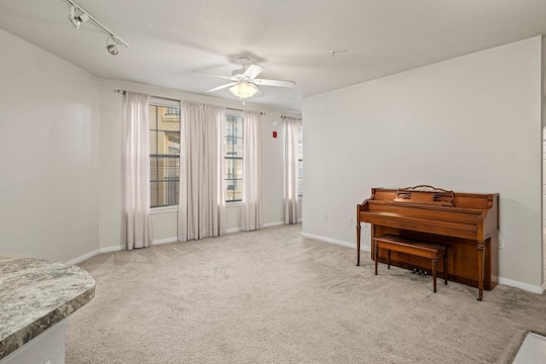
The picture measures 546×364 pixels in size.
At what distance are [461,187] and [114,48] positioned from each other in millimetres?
4171

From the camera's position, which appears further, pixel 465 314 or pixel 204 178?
pixel 204 178

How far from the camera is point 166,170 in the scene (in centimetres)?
555

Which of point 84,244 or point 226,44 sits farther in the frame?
point 84,244

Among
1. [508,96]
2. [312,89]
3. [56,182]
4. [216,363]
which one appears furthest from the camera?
[312,89]

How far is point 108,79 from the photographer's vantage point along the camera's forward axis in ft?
15.8

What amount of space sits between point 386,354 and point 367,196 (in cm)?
284

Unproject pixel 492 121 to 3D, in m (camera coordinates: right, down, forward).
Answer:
(2.50, -0.68, 3.33)

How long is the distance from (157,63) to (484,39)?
386 cm

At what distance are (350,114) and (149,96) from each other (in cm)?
334

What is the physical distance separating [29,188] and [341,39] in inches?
149

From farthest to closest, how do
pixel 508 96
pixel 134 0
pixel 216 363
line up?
pixel 508 96, pixel 134 0, pixel 216 363

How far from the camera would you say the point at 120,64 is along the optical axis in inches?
161

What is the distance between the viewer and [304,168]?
582cm

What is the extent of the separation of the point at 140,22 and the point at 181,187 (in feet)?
9.96

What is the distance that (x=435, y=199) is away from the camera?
3508 millimetres

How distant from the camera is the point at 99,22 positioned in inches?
114

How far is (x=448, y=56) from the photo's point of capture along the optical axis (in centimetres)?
356

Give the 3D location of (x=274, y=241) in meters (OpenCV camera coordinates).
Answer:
(0.04, 1.04, 5.46)

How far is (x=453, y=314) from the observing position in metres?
2.66

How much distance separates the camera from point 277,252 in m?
4.74

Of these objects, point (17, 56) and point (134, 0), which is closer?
point (134, 0)

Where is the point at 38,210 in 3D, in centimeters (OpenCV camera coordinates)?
(-268, 32, 367)
